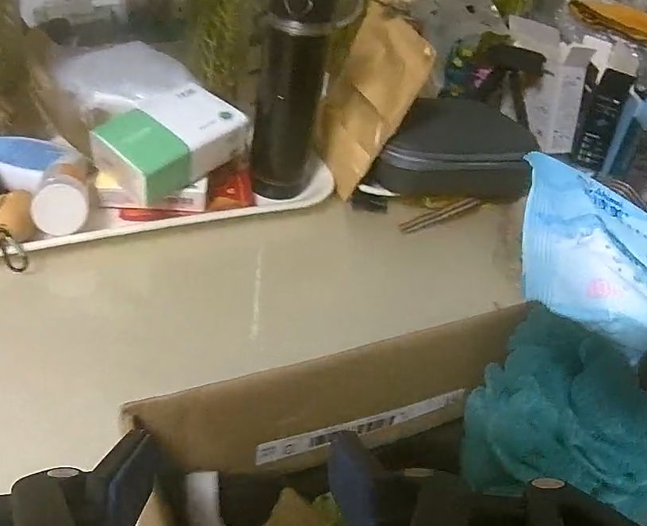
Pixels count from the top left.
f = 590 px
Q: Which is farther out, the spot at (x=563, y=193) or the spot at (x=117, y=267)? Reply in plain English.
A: It's the spot at (x=117, y=267).
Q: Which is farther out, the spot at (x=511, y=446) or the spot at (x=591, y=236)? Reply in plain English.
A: It's the spot at (x=511, y=446).
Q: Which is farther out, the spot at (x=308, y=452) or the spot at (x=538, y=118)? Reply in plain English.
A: It's the spot at (x=538, y=118).
